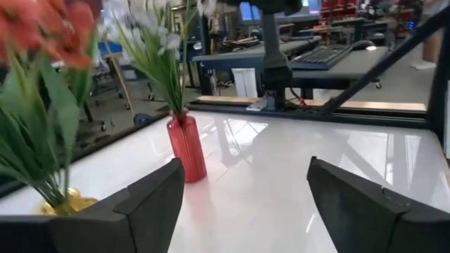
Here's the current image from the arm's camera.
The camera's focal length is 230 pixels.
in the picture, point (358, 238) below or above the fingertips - below
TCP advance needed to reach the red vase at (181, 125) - 10.5 in
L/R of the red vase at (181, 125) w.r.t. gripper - left
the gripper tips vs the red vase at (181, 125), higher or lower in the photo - lower
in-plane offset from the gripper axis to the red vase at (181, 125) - 3.4 in left; 2.8 in down
